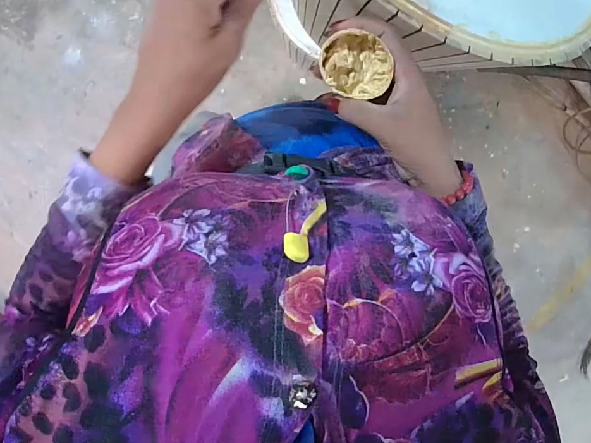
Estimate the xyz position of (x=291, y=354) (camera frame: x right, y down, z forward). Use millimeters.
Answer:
(-1, 57, 162)

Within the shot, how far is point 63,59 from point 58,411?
50.42 inches

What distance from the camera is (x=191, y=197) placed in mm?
209

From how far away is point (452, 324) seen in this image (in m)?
0.183

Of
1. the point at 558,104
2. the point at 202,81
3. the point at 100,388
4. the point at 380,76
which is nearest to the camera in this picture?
the point at 100,388

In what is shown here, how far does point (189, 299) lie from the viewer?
0.167m

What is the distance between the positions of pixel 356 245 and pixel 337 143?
145mm

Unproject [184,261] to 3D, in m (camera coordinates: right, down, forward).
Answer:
(-0.052, 0.019, 0.178)

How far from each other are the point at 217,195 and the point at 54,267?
0.146 m

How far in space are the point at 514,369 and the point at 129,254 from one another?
311 millimetres

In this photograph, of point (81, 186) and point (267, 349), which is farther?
point (81, 186)

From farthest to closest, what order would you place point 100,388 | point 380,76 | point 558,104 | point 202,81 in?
point 558,104
point 380,76
point 202,81
point 100,388

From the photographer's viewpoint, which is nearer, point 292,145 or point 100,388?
point 100,388

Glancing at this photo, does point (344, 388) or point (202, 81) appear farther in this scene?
point (202, 81)

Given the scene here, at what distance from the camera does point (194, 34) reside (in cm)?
20.3

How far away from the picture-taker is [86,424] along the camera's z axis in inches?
5.12

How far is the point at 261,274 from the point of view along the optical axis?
0.590 feet

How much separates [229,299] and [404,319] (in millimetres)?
83

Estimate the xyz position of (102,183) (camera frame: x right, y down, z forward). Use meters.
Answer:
(-0.126, -0.026, 0.234)

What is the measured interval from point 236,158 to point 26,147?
1197 millimetres

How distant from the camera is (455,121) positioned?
1.184 metres

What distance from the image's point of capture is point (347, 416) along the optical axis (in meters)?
0.152

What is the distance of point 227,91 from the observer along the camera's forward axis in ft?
3.744
